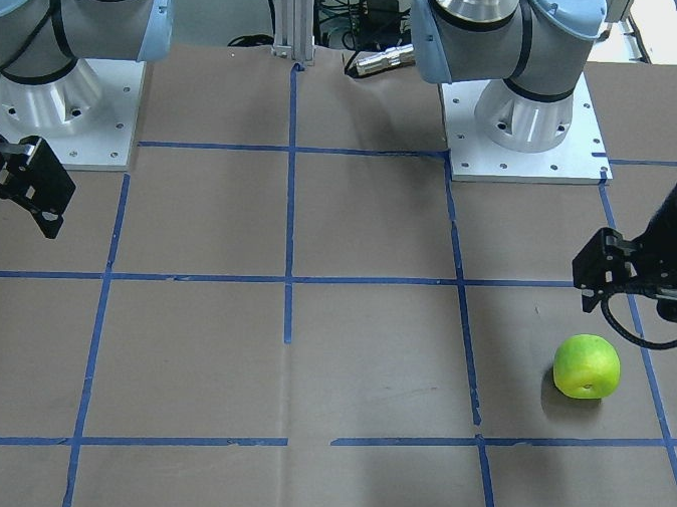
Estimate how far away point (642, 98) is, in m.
1.18
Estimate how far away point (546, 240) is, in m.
1.03
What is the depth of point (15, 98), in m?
1.03
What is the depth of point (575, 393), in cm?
88.3
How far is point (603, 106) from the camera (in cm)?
116.4
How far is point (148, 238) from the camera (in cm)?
99.1
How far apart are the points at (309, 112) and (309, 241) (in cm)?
26.4
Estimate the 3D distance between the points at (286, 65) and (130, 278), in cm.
47.2
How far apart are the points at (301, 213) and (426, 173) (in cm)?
21.0
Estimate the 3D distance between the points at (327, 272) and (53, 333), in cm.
37.2
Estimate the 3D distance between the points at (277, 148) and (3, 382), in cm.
52.2
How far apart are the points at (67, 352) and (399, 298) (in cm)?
44.1
